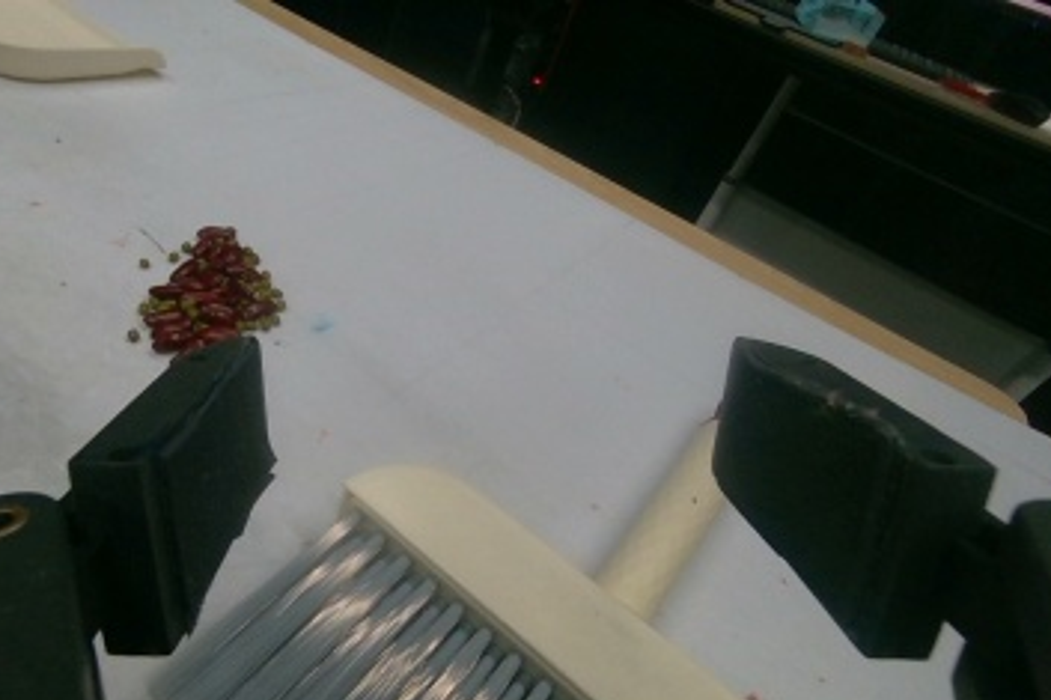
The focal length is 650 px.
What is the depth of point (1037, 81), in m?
1.219
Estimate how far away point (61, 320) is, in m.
0.234
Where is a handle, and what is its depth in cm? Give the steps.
Position in the image: (644, 564)
Opposite edges: (652, 501), (701, 535)
Span in the image = sqrt((701 - 652)^2 + (535 - 501)^2) = 60 px
Actual span ≈ 2.1 cm
Depth = focal length * actual span / span in the image = 650 * 2.1 / 60 = 22.8 cm
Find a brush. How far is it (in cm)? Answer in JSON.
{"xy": [430, 615], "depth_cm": 18.6}
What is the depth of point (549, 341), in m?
0.309
